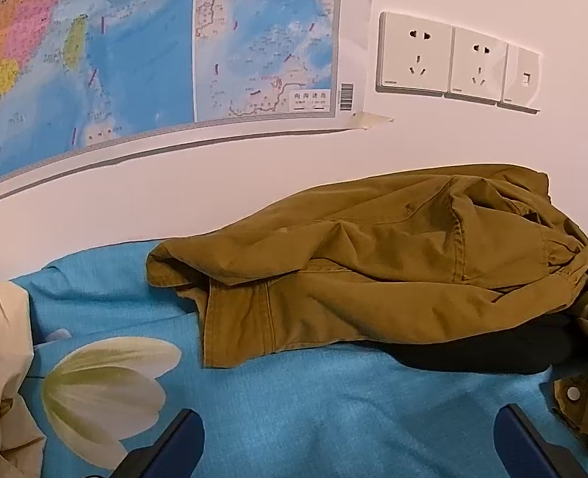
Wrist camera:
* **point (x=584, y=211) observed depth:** 404mm
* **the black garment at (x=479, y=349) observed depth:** 177mm
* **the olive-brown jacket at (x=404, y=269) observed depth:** 190mm
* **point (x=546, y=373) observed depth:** 174mm
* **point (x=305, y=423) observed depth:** 163mm
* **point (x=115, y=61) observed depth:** 209mm
